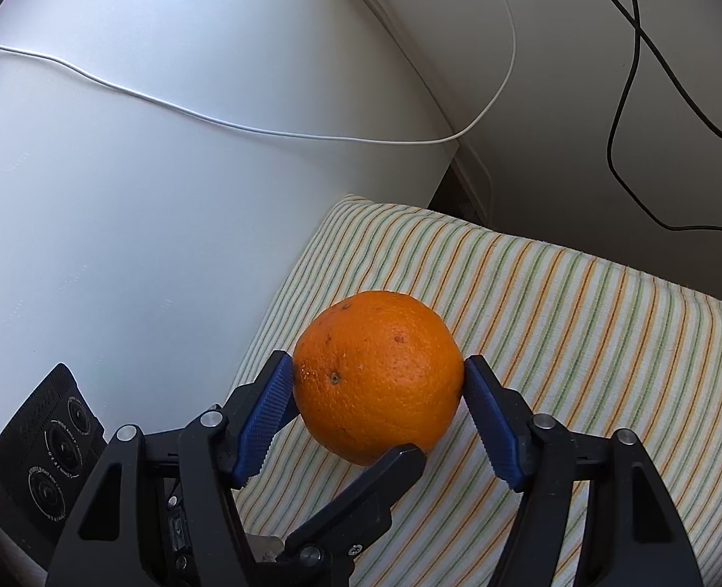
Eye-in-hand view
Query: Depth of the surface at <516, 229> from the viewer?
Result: 424 mm
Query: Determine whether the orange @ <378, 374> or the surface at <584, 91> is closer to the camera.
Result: the orange @ <378, 374>
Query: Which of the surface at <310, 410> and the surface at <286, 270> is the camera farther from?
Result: the surface at <286, 270>
